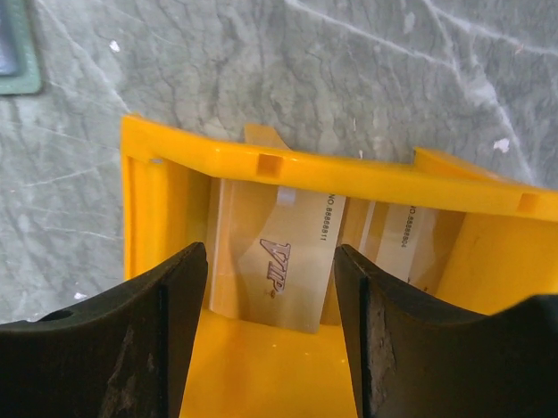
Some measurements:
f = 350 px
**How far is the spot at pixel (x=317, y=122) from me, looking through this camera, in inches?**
About 7.0 in.

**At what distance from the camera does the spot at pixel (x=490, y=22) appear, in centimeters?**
About 16.9 cm.

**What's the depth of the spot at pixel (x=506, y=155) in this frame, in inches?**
About 7.7 in.

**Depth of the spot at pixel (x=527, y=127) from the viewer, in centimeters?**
About 19.0 cm.

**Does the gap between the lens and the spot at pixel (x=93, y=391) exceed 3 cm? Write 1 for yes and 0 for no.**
1

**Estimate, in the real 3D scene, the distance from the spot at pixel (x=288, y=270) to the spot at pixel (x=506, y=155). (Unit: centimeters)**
About 13.9 cm.

